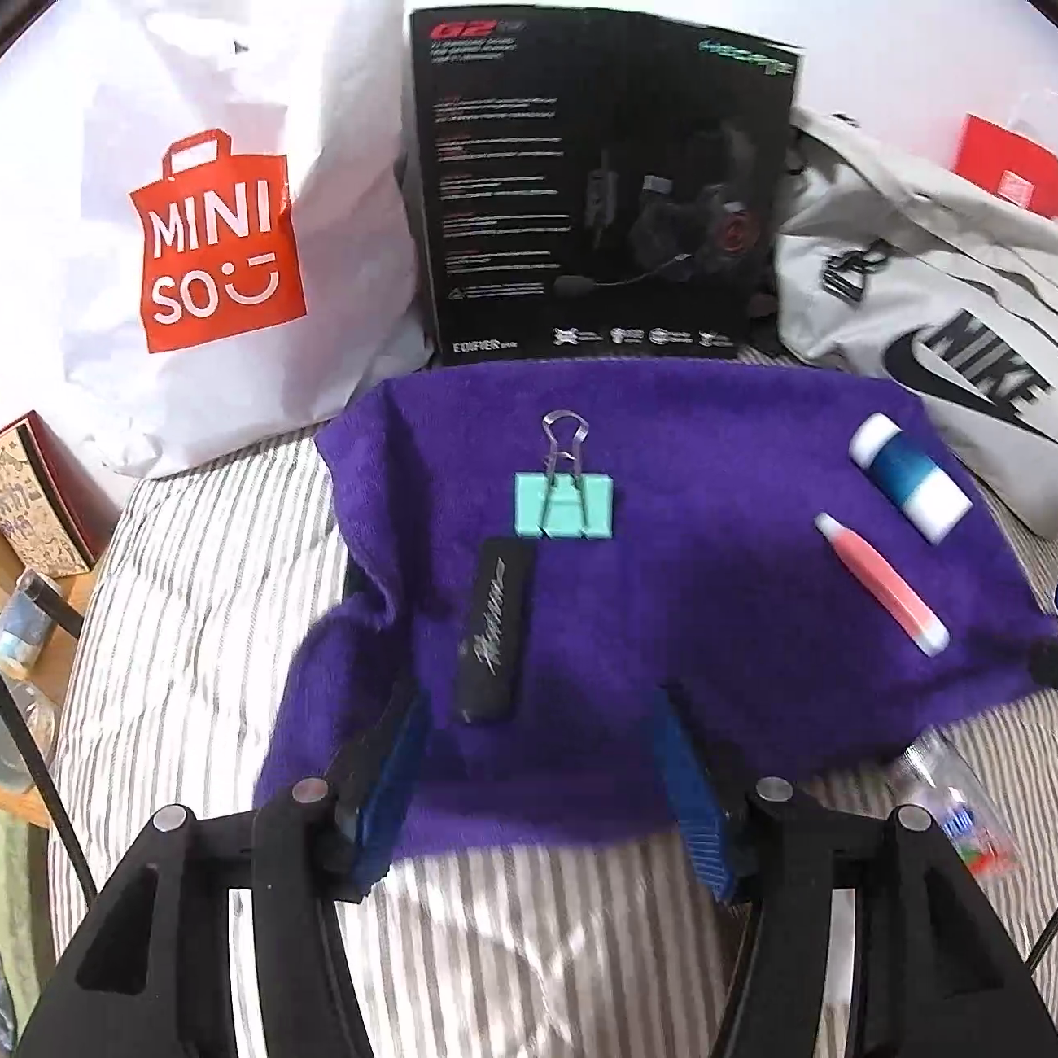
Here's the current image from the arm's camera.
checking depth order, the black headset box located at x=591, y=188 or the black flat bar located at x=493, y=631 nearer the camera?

the black flat bar

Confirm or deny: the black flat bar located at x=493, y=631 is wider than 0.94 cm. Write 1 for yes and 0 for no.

1

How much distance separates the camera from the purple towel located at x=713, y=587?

20.7 cm

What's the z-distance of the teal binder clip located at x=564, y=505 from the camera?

21.7 cm

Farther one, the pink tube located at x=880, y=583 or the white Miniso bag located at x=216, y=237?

the pink tube

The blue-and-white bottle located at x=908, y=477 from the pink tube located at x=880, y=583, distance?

7.1 cm

